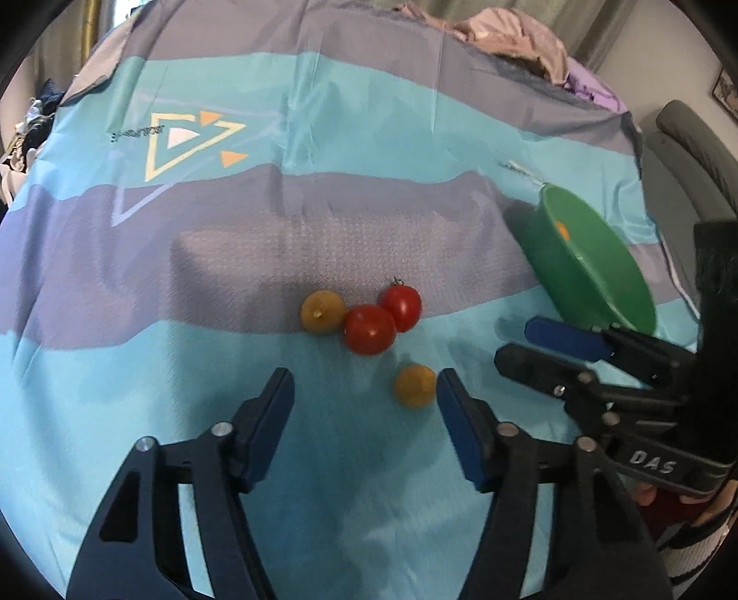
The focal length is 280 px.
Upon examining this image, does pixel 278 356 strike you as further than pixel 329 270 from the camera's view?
No

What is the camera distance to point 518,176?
41.4cm

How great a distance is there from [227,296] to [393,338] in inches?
4.01

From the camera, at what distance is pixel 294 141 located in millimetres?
268

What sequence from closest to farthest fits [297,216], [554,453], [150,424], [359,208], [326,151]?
1. [554,453]
2. [150,424]
3. [297,216]
4. [359,208]
5. [326,151]

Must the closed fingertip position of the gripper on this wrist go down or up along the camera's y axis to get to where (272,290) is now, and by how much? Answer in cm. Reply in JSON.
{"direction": "up", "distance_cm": 4.2}

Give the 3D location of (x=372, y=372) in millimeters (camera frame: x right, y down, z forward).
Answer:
(2, 42, 168)

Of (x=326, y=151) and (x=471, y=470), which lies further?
(x=326, y=151)

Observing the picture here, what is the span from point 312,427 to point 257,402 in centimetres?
6.3

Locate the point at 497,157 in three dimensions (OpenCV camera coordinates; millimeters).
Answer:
(232, -263, 431)

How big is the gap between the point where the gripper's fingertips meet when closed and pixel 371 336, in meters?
0.031

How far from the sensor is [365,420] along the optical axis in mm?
151

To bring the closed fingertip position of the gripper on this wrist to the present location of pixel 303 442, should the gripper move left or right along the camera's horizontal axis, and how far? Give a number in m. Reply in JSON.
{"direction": "left", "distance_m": 0.035}

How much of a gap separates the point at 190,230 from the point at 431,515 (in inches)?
8.85

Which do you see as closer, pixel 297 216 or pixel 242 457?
pixel 242 457

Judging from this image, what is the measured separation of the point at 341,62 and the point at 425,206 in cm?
29.2

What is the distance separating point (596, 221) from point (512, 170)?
19.9cm

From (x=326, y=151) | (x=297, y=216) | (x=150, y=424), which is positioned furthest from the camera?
(x=326, y=151)

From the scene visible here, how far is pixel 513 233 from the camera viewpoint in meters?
0.291

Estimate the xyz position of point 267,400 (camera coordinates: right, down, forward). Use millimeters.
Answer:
(-35, 34, 89)

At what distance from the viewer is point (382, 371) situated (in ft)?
0.556

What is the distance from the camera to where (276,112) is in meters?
0.281

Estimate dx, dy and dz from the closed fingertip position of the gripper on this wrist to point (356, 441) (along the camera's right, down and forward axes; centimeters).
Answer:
(-0.7, 4.2, 1.2)

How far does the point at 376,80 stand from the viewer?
33.0 cm

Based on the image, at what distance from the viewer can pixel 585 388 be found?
8.6cm

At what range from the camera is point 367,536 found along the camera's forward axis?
111 millimetres

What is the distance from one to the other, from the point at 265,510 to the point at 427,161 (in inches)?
14.99
